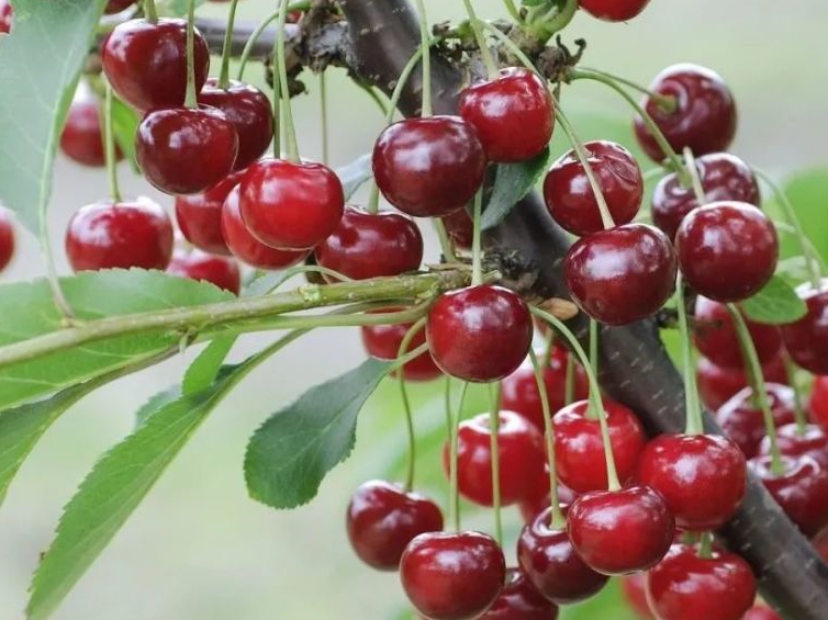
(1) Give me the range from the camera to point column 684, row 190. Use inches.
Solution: 19.3 inches.
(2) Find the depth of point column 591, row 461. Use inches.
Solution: 18.6 inches.
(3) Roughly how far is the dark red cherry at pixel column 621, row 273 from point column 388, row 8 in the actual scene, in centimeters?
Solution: 7.2 centimeters.
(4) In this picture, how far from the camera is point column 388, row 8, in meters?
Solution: 0.450 meters.
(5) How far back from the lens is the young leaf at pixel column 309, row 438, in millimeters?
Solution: 478 millimeters.
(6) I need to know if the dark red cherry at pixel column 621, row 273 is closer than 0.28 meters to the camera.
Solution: No.
